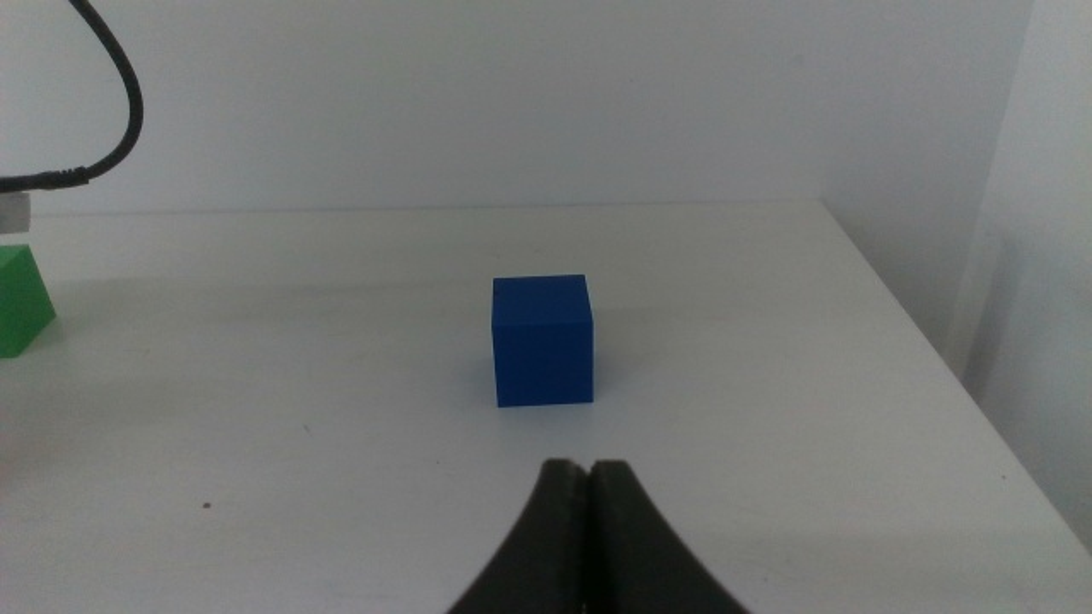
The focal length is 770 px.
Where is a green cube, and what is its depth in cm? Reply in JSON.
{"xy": [28, 312], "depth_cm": 47.6}
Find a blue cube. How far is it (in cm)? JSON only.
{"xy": [543, 347], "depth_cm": 38.5}
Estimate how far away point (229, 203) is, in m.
0.662
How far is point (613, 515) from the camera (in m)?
0.095
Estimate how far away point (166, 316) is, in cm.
50.3
